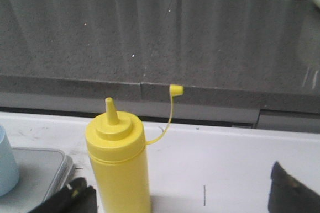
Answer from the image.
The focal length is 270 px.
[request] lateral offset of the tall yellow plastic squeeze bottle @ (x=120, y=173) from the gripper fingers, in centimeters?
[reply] It's 6.1 cm left.
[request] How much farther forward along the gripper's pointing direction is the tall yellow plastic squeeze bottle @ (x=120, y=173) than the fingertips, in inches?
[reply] About 5.8 in, forward only.
